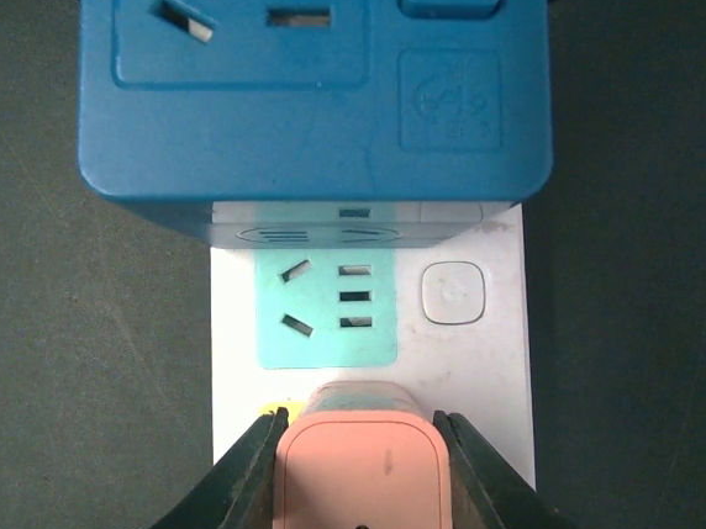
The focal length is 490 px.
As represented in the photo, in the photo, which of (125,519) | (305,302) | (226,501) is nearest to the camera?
(226,501)

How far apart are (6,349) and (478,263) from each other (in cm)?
14.2

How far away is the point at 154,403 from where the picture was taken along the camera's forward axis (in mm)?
144

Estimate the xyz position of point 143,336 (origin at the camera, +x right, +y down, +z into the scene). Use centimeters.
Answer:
(-6.4, 2.2, 14.5)

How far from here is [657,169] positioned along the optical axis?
0.150m

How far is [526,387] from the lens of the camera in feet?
0.386

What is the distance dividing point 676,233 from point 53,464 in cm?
20.2

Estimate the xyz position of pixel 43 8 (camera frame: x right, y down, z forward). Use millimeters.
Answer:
(-100, -83, 154)

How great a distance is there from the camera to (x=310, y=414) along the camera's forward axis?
0.075 metres

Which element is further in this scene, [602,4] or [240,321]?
[602,4]

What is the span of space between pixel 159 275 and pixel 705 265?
167mm

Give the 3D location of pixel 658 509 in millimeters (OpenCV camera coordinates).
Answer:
(90, 73, 142)

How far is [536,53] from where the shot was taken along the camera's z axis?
2.39 inches

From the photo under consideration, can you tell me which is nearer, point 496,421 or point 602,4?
point 496,421

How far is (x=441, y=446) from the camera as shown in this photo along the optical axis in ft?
0.244

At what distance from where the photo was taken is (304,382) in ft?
0.383

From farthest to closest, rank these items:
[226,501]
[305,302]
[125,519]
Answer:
[125,519]
[305,302]
[226,501]

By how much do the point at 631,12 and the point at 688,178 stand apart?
2.20 inches

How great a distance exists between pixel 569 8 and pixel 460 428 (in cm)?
14.1

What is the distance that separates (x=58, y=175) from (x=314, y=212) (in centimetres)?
12.1

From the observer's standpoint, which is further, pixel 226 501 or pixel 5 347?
pixel 5 347

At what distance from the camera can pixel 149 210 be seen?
0.065m

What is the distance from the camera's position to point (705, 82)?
0.153 meters
